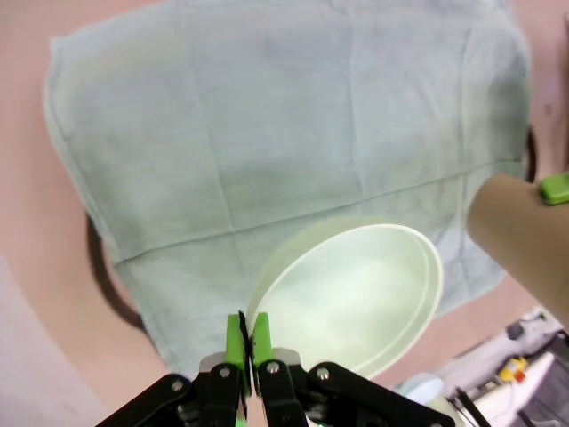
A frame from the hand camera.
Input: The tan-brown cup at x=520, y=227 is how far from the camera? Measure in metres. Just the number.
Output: 0.174
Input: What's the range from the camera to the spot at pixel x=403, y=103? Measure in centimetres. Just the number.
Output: 23.6
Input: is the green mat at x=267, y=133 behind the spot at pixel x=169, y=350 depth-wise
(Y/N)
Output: N.
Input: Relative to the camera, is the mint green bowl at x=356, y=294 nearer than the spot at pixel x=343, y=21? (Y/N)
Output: Y.
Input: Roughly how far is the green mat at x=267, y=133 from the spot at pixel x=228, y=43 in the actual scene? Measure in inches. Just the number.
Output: 2.8
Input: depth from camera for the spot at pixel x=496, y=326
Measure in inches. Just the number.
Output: 16.5
